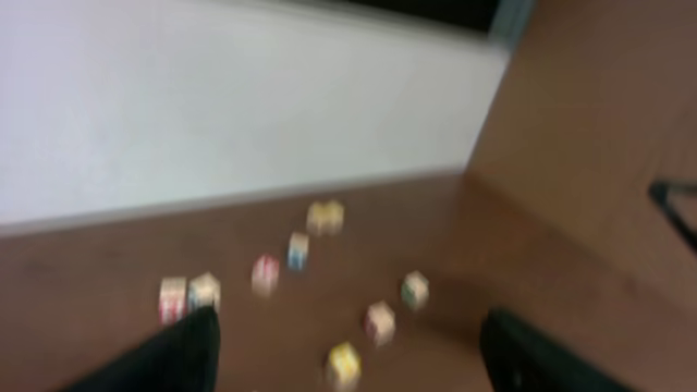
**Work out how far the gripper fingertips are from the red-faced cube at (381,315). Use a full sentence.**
Right now, the red-faced cube at (381,315) is 43.7 cm from the gripper tips.

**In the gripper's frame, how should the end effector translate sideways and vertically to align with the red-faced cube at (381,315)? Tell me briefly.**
You'd move 4.3 cm right and 30.5 cm down.

